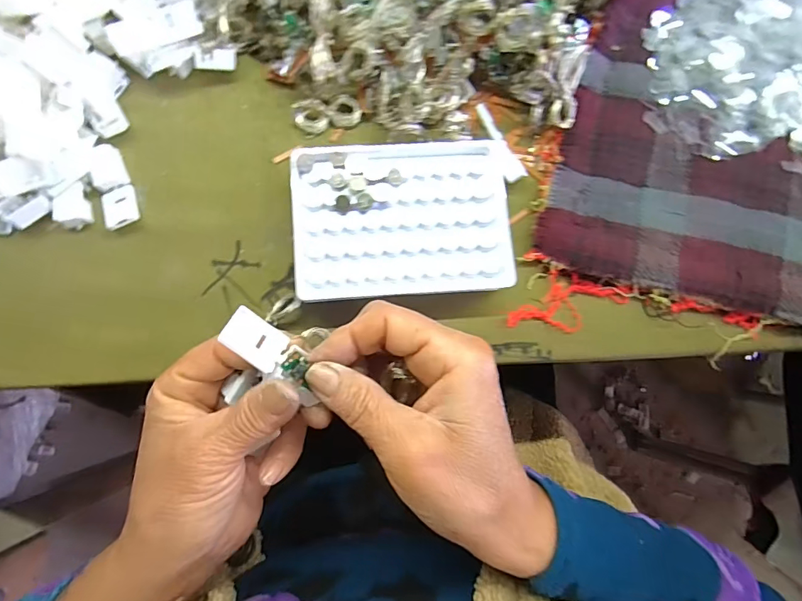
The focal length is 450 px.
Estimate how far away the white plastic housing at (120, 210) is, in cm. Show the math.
Opposite edges: (115, 188), (124, 226)
Physical size: about 2.5 cm
Size in pixels = sqrt((124 - 115)^2 + (226 - 188)^2) = 39 px
Depth = focal length * physical size / size in pixels = 450 * 2.5 / 39 = 28.8 cm
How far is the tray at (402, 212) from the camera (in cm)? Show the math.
Opposite edges: (292, 223), (510, 223)
Physical size: about 13.9 cm
Size in pixels = 510 - 292 = 218 px
Depth = focal length * physical size / size in pixels = 450 * 13.9 / 218 = 28.7 cm
